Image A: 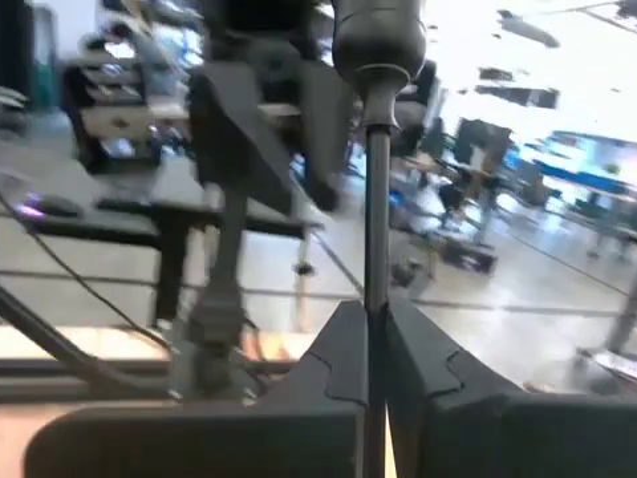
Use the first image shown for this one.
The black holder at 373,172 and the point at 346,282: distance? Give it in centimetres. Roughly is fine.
335 centimetres.
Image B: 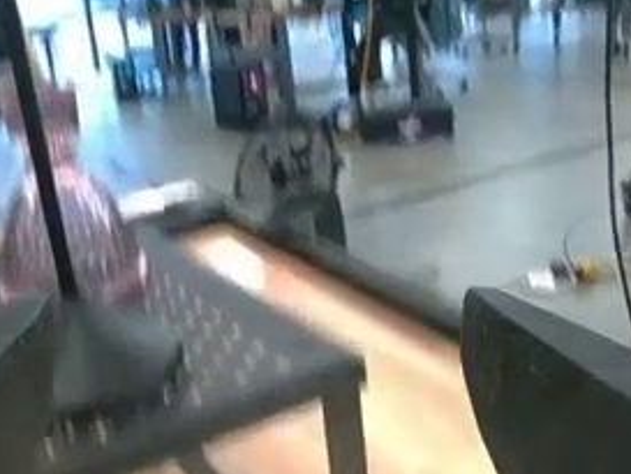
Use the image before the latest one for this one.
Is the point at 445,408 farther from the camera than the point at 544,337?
No.
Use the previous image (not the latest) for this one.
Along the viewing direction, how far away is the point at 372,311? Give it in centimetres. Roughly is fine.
10 centimetres.
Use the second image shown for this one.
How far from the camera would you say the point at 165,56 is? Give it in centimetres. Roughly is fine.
518 centimetres.
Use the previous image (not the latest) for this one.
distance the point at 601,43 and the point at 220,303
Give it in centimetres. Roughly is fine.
543 centimetres.
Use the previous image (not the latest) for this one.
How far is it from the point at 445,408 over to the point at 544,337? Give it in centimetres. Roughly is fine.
360 centimetres.
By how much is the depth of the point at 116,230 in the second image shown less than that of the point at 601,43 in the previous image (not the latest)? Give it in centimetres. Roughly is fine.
414 centimetres.
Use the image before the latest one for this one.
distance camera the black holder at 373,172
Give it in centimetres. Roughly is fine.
10 centimetres.
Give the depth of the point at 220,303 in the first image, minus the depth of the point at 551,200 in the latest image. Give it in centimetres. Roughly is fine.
-278 centimetres.
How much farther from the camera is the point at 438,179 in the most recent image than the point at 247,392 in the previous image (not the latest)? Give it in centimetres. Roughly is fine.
318 centimetres.
